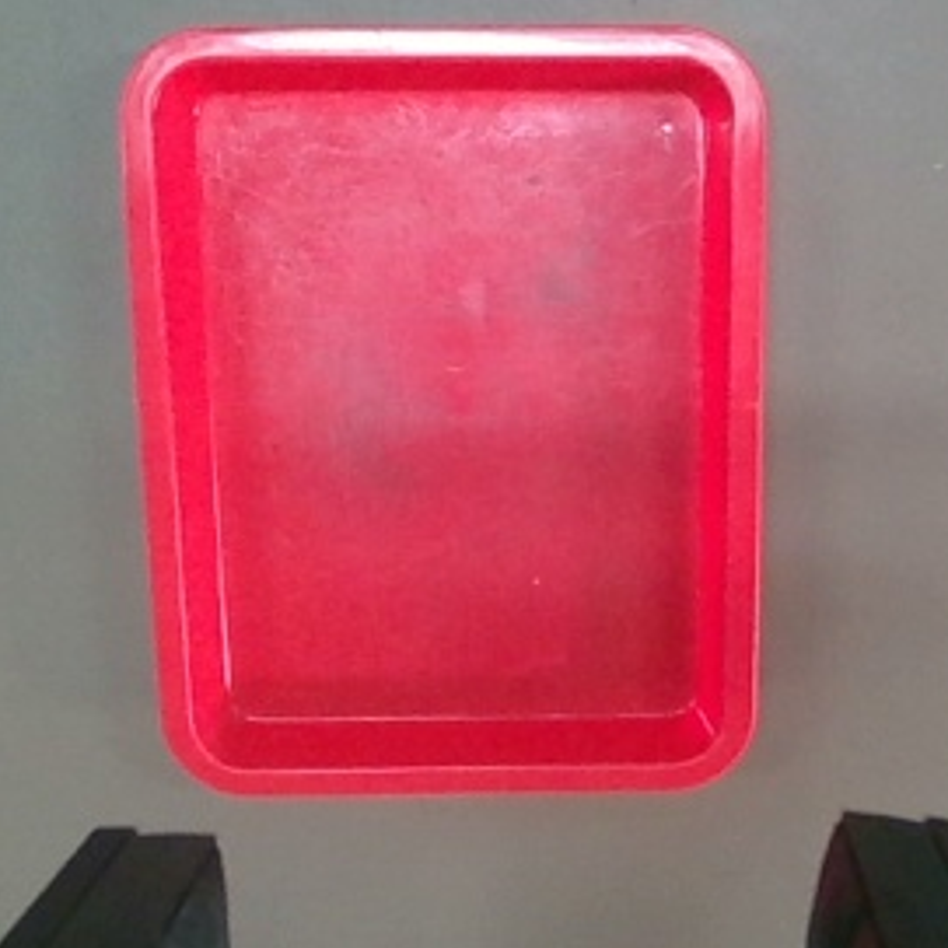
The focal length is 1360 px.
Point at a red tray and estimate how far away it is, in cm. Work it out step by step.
Location: (449, 267)
Edges: (443, 34), (451, 789)
Size in pixels = sqrt((451 - 443)^2 + (789 - 34)^2) = 755 px
Real size ≈ 32.7 cm
Distance from the camera = focal length * real size / size in pixels = 1360 * 32.7 / 755 = 58.9 cm
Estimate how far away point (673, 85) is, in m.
0.575
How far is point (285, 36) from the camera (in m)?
0.552
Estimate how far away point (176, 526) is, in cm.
58.2
